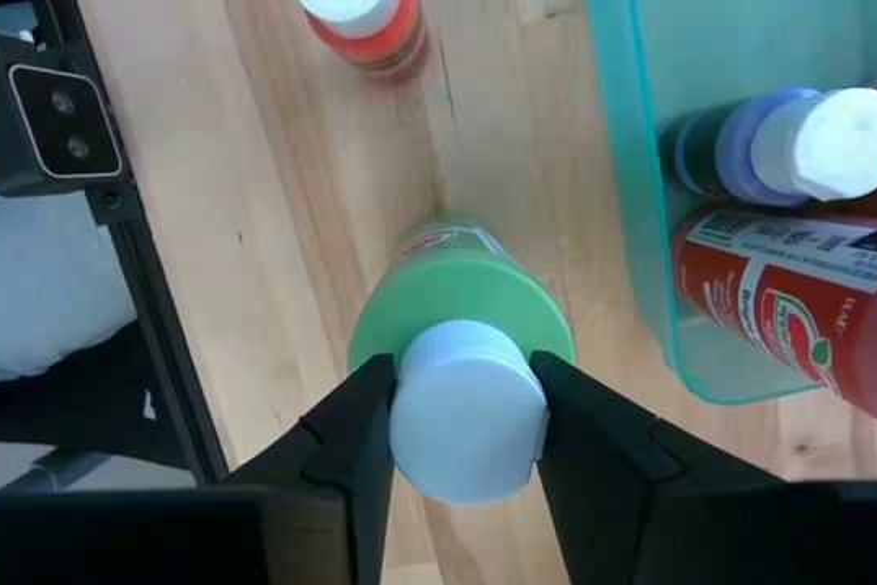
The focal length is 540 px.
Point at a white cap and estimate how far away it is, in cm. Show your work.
Location: (469, 407)
Edges: (450, 502), (488, 326)
Size in pixels = sqrt((488 - 450)**2 + (502 - 326)**2) = 180 px
Actual size ~ 3.1 cm
Distance = focal length * actual size / size in pixels = 540 * 3.1 / 180 = 9.3 cm
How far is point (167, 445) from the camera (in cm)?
54.1
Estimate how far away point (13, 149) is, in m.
0.195
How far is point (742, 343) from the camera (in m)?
0.242
